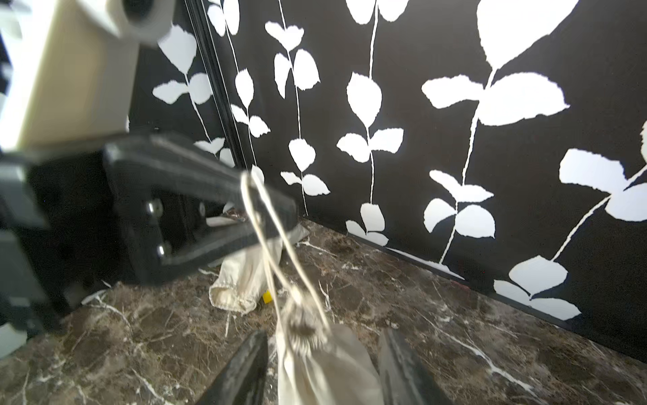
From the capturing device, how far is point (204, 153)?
0.120 metres

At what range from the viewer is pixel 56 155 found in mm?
78

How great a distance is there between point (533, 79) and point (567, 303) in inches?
16.39

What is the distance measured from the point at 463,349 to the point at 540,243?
240mm

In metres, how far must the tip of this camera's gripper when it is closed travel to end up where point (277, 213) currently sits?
0.056

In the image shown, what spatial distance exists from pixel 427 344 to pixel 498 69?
460 millimetres

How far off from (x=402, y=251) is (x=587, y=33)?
491mm

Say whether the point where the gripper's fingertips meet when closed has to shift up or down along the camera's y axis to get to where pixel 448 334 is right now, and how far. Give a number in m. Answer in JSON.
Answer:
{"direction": "down", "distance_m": 0.183}

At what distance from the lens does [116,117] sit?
100mm

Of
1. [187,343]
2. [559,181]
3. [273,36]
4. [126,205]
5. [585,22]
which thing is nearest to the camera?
[126,205]

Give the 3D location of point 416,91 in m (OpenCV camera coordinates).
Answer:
(0.183, -0.207, 0.430)

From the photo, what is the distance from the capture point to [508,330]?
447 millimetres

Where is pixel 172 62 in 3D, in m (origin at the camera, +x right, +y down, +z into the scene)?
(-0.410, -0.375, 0.627)

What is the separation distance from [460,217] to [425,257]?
152 mm

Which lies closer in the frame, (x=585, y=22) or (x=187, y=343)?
(x=585, y=22)

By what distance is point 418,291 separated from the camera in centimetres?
52.6

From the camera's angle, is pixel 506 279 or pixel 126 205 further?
pixel 506 279

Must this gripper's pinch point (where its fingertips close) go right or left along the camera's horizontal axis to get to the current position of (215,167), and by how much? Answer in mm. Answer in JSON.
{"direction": "left", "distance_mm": 53}

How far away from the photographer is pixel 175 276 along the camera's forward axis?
0.116 m

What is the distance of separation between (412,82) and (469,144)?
0.499 ft

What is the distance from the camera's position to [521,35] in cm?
32.0

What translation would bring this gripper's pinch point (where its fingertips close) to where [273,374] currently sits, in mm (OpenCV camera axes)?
(-86, 234, 320)

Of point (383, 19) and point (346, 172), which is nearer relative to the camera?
point (383, 19)

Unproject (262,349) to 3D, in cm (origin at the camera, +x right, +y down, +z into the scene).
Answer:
(-2.2, 5.0, 8.6)

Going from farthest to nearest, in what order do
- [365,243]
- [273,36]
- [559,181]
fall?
[365,243], [273,36], [559,181]

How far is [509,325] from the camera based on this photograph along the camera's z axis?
0.455 metres

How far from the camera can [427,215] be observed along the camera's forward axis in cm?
54.5
